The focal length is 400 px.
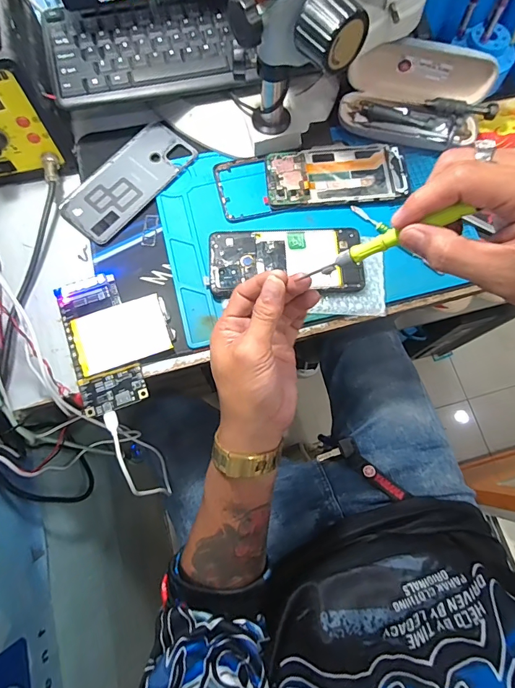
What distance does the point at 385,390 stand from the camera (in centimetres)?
56.0

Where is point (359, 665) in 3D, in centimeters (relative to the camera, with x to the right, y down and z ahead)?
(8.0, 25.4, 31.4)

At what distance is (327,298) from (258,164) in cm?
18.5

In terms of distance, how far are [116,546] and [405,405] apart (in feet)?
1.717

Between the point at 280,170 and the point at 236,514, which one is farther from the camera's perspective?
the point at 280,170

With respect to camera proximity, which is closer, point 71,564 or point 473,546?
point 473,546

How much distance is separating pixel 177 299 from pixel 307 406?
72.9 cm

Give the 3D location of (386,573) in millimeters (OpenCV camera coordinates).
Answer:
(123, 217, 377)

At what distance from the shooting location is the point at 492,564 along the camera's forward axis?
1.462 feet

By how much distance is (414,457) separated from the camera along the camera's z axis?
1.690ft

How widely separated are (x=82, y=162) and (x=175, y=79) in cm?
14.4

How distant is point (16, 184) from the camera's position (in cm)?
46.6

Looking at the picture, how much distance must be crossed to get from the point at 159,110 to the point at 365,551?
1.880ft

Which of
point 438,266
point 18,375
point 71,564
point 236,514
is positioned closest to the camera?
point 438,266

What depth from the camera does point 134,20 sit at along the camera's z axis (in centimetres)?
44.7

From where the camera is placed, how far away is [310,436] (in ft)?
3.563

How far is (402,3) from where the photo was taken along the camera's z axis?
0.381m

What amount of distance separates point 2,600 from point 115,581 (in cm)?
27.9

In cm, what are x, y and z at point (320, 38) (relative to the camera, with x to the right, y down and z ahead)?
(5.0, -24.3, 31.6)

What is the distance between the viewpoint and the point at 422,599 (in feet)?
1.155

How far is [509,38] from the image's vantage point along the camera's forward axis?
45.4 centimetres

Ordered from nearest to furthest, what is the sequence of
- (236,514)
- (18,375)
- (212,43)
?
(236,514) < (18,375) < (212,43)

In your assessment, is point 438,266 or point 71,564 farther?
point 71,564
